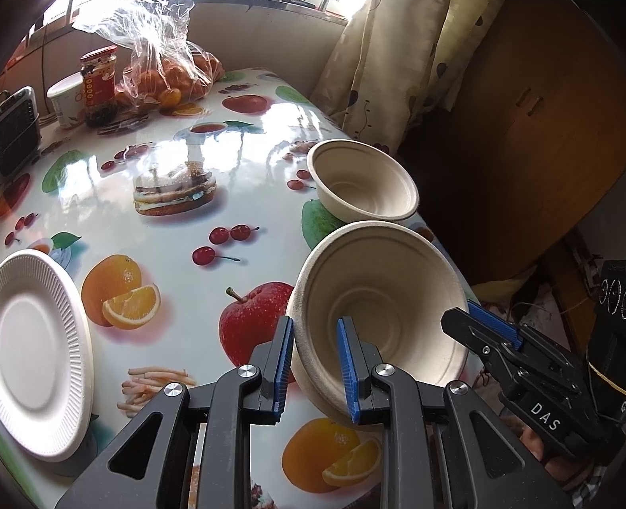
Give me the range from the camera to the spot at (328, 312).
16.7 centimeters

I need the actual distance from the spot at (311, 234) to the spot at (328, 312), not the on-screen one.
10.5 centimeters

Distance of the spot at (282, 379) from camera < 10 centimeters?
yes

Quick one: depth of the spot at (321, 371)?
11.4 centimeters

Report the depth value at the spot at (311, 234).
25.1 centimeters

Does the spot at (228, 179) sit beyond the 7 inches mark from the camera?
yes

